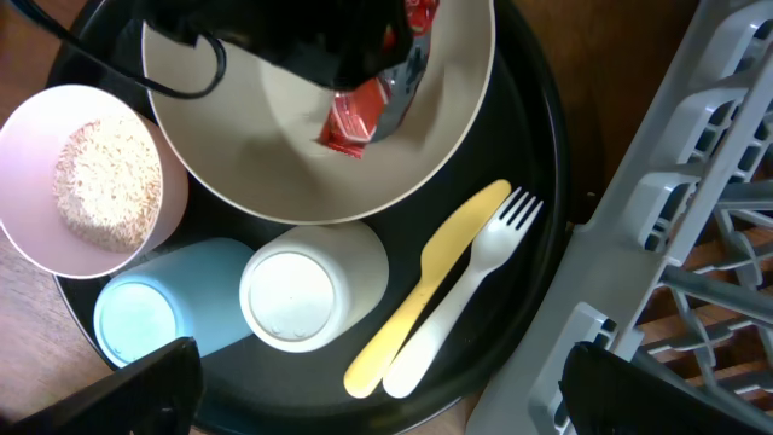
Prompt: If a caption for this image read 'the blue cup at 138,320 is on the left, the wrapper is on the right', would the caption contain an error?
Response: No

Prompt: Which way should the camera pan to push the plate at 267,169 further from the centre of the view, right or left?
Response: Right

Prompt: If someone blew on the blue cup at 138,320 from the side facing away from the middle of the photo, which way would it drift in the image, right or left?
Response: Right

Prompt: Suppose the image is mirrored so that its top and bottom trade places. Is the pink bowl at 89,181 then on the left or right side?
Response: Left

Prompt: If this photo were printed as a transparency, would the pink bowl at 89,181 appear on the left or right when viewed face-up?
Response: Left

